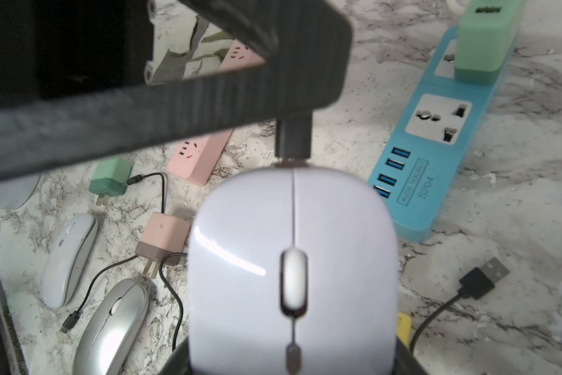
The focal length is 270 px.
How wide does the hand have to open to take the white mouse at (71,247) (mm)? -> 46
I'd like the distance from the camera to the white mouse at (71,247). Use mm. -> 329
